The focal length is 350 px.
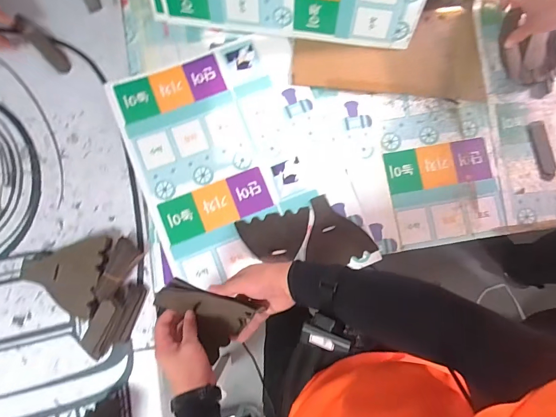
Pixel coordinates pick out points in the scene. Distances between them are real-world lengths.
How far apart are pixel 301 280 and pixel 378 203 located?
0.966 feet

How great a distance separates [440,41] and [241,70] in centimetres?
42.5

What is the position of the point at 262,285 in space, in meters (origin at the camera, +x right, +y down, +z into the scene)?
(-0.023, 0.117, 0.535)

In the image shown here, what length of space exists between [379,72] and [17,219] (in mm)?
807

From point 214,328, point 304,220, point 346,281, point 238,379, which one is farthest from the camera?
point 238,379

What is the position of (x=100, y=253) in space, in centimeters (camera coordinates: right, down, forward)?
(-33.3, 8.4, 67.2)

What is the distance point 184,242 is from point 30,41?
0.524 meters

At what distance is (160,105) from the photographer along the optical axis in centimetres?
71.4

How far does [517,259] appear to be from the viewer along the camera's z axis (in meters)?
1.399

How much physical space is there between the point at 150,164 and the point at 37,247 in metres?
0.282

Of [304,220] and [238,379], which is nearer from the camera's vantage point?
[304,220]

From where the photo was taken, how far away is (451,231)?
2.260 ft

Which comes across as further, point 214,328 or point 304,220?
point 304,220

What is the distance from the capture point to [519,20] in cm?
68.9

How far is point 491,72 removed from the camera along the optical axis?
70.9cm

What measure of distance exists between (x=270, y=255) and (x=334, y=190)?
7.14 inches

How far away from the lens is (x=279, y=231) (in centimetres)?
69.3

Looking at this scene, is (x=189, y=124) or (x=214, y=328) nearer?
(x=214, y=328)

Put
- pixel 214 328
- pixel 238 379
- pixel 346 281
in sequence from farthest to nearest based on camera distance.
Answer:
1. pixel 238 379
2. pixel 214 328
3. pixel 346 281

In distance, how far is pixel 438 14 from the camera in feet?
2.366

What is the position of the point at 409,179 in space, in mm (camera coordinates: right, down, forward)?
(272, -60, 704)

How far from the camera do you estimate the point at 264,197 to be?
70.0 cm

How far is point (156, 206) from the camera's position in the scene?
0.692 m
